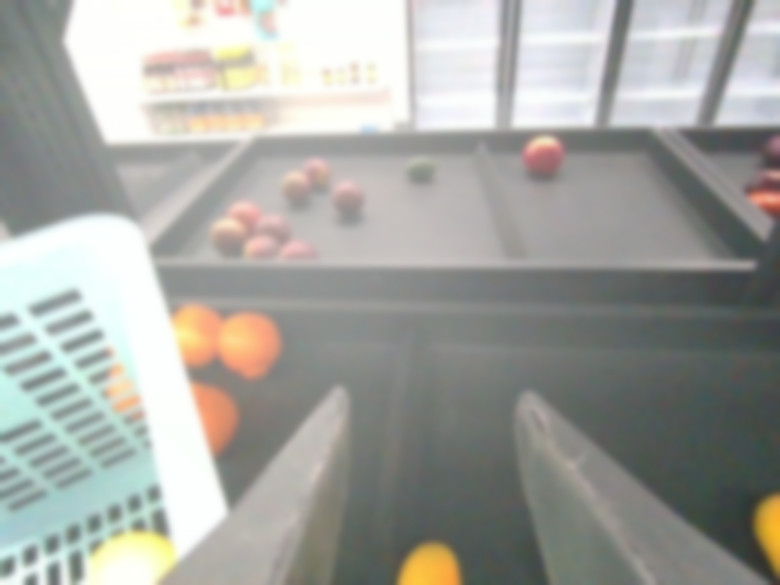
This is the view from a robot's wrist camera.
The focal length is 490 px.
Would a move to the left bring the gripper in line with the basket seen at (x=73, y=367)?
Yes.
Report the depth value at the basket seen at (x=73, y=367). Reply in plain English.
Seen from the camera, the basket seen at (x=73, y=367) lies at a depth of 30.1 cm.
